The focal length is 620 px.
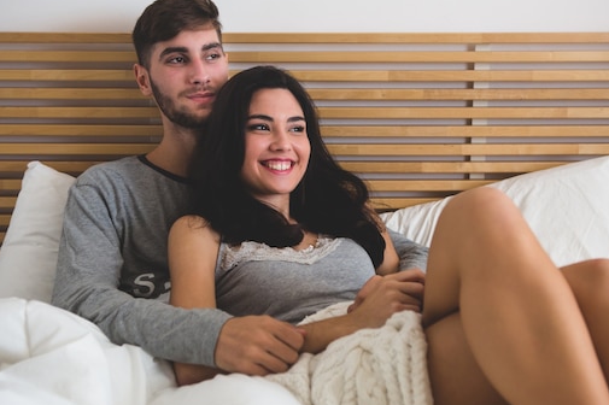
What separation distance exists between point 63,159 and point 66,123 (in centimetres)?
11

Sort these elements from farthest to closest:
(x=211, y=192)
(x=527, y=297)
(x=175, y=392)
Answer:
(x=211, y=192)
(x=175, y=392)
(x=527, y=297)

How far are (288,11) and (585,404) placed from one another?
1451 millimetres

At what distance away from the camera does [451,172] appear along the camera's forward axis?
1886 millimetres

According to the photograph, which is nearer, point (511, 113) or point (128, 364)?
point (128, 364)

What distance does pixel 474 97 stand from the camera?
1.84 meters

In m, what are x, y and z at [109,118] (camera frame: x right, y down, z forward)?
(-0.58, -0.25, 1.86)

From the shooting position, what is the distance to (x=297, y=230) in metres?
1.37

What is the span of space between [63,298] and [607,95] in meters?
1.59

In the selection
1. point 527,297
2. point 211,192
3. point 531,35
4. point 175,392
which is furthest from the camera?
point 531,35

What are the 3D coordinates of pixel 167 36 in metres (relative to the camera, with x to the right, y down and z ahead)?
(-0.34, -0.41, 1.54)

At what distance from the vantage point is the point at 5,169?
1.85m

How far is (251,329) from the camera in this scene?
1.03 metres

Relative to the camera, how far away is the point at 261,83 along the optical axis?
1.45 meters

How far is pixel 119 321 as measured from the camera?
44.5 inches

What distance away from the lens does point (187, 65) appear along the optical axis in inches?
60.9

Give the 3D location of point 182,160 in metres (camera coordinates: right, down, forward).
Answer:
(-0.31, -0.11, 1.58)

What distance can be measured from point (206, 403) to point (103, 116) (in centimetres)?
118

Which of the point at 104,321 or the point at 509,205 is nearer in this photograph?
the point at 509,205

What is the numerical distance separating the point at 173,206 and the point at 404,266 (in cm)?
57

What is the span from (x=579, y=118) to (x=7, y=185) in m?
1.71

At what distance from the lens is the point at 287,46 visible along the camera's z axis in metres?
1.85

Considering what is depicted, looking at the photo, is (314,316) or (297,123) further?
(297,123)
